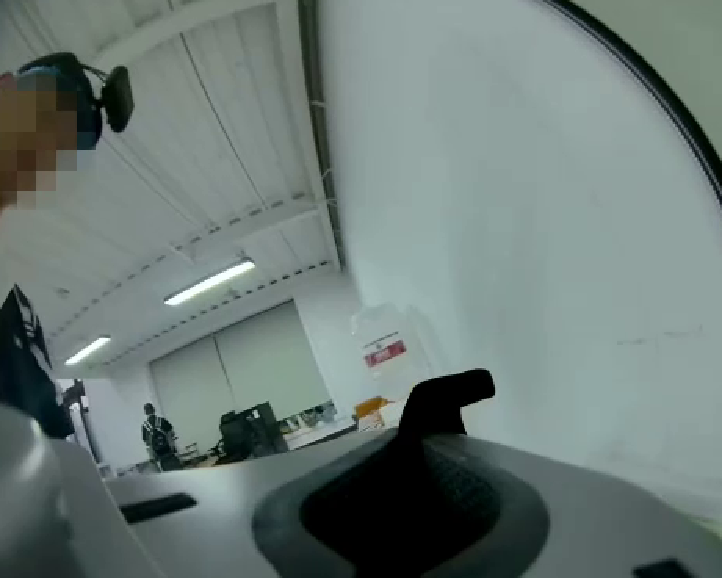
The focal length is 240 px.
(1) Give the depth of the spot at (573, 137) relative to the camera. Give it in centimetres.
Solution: about 17.0 centimetres
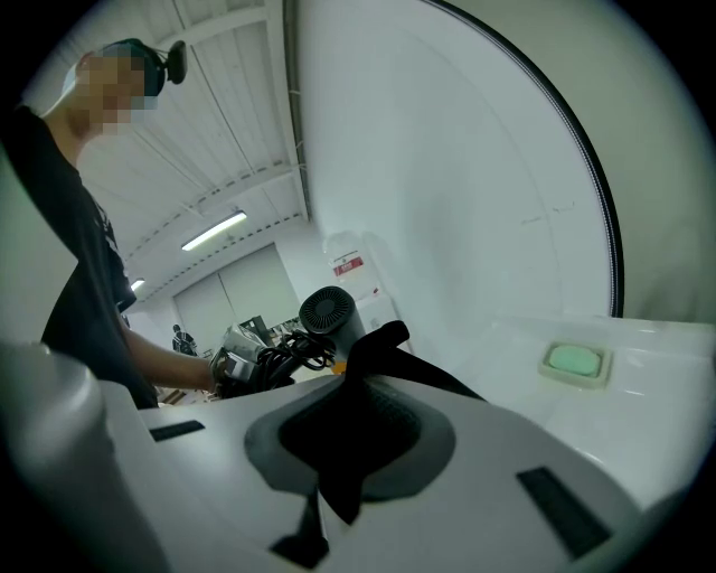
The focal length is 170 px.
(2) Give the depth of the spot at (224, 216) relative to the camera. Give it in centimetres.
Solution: about 228.8 centimetres
